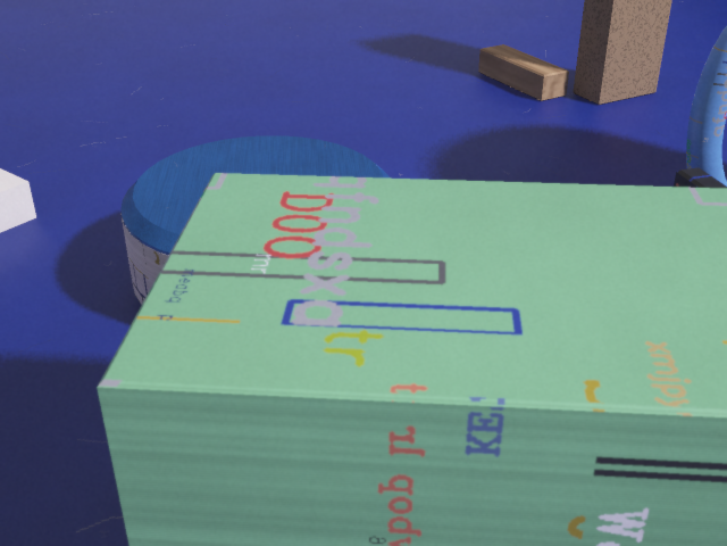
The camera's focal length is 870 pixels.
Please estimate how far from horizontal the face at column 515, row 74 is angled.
90°
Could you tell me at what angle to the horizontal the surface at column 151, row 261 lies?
90°
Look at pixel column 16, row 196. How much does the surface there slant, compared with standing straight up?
0°
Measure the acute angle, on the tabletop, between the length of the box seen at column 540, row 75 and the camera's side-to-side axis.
60°
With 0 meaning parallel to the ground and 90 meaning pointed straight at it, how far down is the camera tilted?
31°
